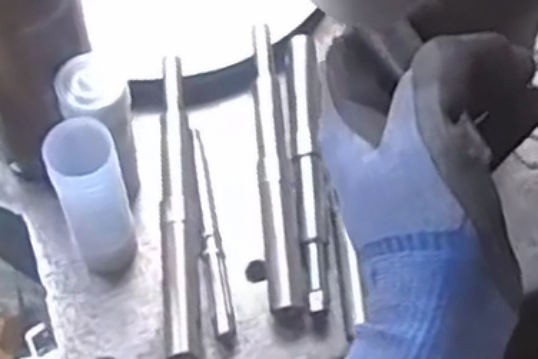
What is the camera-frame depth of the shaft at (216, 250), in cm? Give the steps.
Edges: (194, 128), (228, 347)
True size across the line of sight ~ 12.6 cm
Size in the image = sqrt((228 - 194)**2 + (347 - 128)**2) = 222 px
Focal length ~ 910 px
Depth = focal length * true size / size in the image = 910 * 12.6 / 222 = 51.6 cm
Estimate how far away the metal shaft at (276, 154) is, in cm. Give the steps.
Edges: (257, 24), (288, 315)
True size across the line of sight ~ 17.0 cm
Size in the image = sqrt((288 - 257)**2 + (315 - 24)**2) = 293 px
Depth = focal length * true size / size in the image = 910 * 17.0 / 293 = 52.8 cm
